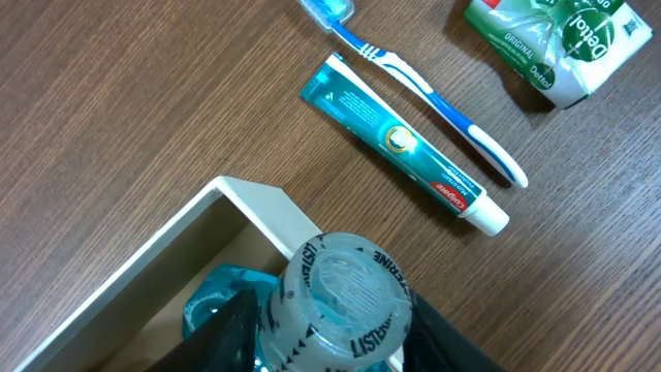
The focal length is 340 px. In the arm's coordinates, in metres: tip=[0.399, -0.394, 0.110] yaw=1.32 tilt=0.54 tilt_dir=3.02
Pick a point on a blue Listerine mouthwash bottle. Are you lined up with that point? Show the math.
Blue Listerine mouthwash bottle: pixel (334, 320)
Where the gripper would land: (327, 305)
Error right in the image ~ 0.004 m
Error up in the image ~ 0.004 m
Image right, in the arm's axes = (cos(yaw), sin(yaw)) = (cos(1.32), sin(1.32)) = (0.248, 0.969)
Image up, in the arm's axes = (-sin(yaw), cos(yaw)) = (-0.969, 0.248)
Move = error right * image right + error up * image up = 0.004 * (0.248, 0.969) + 0.004 * (-0.969, 0.248) = (-0.003, 0.005) m
Goal = tip + move = (0.399, -0.394) + (-0.003, 0.005) = (0.396, -0.389) m
Length of the move = sqrt((-0.003)**2 + 0.005**2) = 0.006 m
Lined up (within 0.02 m)? 0.006 < 0.02, so yes
